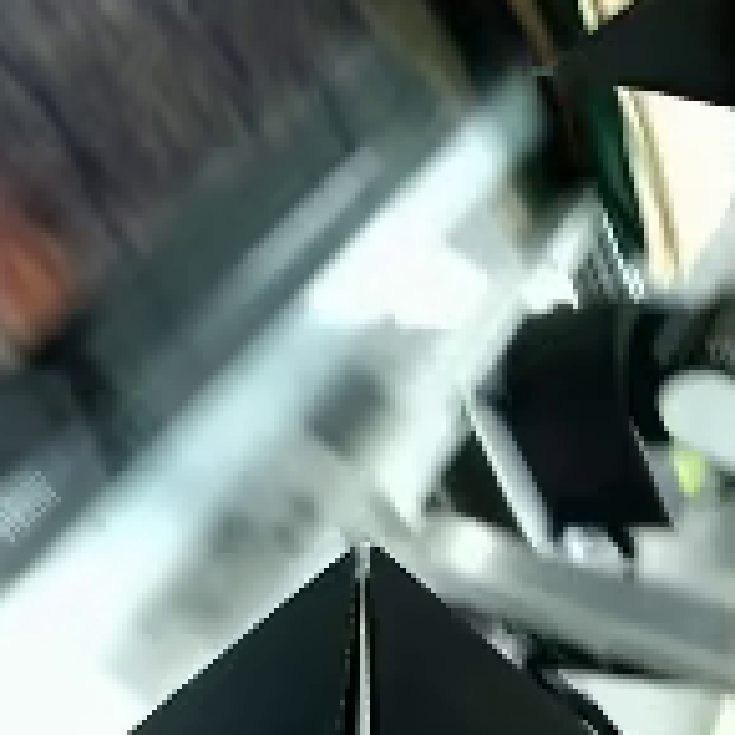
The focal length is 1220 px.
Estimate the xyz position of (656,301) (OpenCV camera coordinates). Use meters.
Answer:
(0.157, -0.036, 0.664)

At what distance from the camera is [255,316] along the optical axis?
54.7 cm

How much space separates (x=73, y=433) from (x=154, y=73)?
159 millimetres

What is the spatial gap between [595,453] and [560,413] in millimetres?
30

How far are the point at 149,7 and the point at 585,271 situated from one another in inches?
14.62

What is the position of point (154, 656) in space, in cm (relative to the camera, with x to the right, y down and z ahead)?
(-8.4, 11.4, 47.6)

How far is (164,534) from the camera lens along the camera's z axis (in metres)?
0.487

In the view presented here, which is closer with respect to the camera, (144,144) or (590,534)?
(144,144)

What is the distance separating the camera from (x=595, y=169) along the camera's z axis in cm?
80.3

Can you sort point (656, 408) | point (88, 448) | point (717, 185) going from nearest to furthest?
point (88, 448), point (656, 408), point (717, 185)

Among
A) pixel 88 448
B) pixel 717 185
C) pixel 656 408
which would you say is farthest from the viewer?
pixel 717 185

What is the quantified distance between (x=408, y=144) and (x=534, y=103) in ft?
0.495

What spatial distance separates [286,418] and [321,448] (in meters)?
0.029

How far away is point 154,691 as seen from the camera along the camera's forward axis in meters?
0.474

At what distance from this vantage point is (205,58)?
0.538 meters

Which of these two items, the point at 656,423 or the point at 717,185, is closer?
the point at 656,423

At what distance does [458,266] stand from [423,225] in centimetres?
4.0

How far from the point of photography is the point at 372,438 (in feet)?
1.989

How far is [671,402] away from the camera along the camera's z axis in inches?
24.54

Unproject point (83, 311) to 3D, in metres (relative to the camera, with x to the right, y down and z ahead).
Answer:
(-0.109, -0.021, 0.467)

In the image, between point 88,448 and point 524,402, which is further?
point 524,402

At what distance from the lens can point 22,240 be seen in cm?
44.7

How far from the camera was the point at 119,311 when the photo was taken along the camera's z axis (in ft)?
1.579
